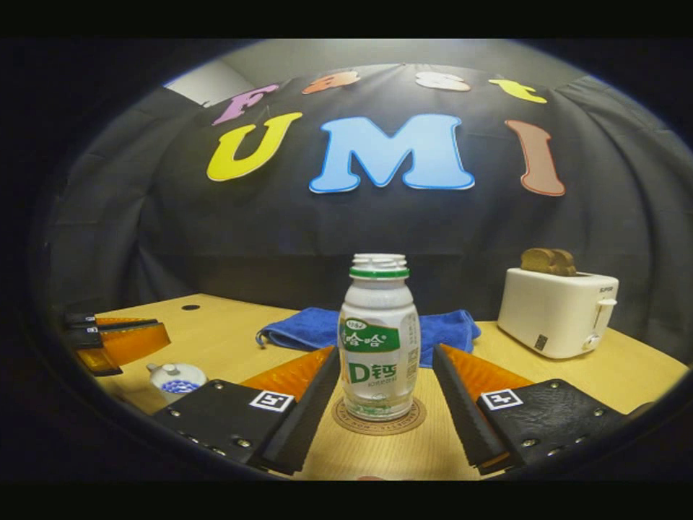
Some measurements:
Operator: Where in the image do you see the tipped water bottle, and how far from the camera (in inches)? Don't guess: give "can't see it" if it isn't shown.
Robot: can't see it
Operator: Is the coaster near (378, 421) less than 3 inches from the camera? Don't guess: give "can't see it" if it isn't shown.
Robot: No.
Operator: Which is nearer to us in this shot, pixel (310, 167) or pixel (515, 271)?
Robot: Pixel (515, 271) is closer to the camera.
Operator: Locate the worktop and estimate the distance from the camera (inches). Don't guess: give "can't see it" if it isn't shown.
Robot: (227, 340), 12.5 inches
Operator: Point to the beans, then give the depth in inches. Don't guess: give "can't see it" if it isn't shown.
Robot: can't see it
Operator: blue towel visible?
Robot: Yes.
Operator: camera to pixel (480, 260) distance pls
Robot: Roughly 15.8 inches from the viewpoint.
